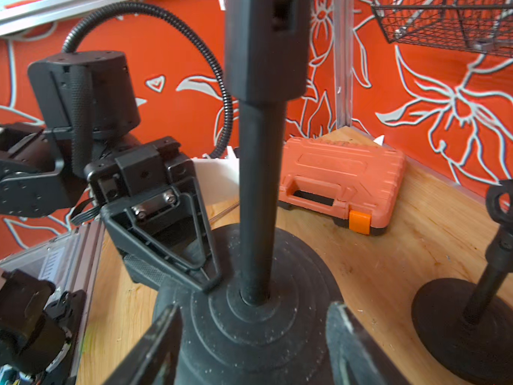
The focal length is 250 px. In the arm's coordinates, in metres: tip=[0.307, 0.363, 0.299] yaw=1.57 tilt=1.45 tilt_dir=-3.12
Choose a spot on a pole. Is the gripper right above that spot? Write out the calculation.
Pole: at (260, 188)
Where the gripper would land: (273, 365)
Offset right in the picture ≈ 0.008 m, after correcting for the viewing angle (in raw pixels, the point is left of the landing spot)
Offset up in the picture ≈ 0.020 m
Picture right, in the arm's axes = (cos(yaw), sin(yaw)) = (cos(1.57), sin(1.57)) = (0.001, 1.000)
Picture up, in the arm's axes = (-sin(yaw), cos(yaw)) = (-1.000, 0.001)
Move = offset right * picture right + offset up * picture up = 0.008 * (0.001, 1.000) + 0.020 * (-1.000, 0.001) = (-0.020, 0.008) m
Target = tip + move = (0.307, 0.363) + (-0.020, 0.008) = (0.287, 0.371) m
Distance to move = sqrt((-0.020)^2 + 0.008^2) = 0.022 m
Lined up (within 0.02 m)? 0.022 >= 0.02, so no
